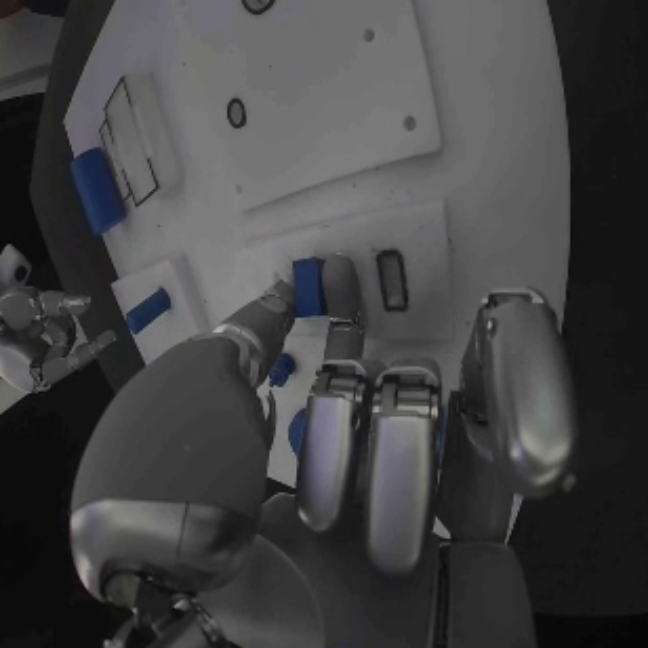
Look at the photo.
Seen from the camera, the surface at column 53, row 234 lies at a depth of 0.393 meters.
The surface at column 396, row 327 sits 0.138 meters from the camera.
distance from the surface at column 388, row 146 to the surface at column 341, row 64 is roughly 0.032 meters
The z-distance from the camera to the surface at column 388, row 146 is 0.104 meters.
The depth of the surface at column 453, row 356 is 0.138 meters.
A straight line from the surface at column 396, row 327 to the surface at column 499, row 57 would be 0.103 meters long.
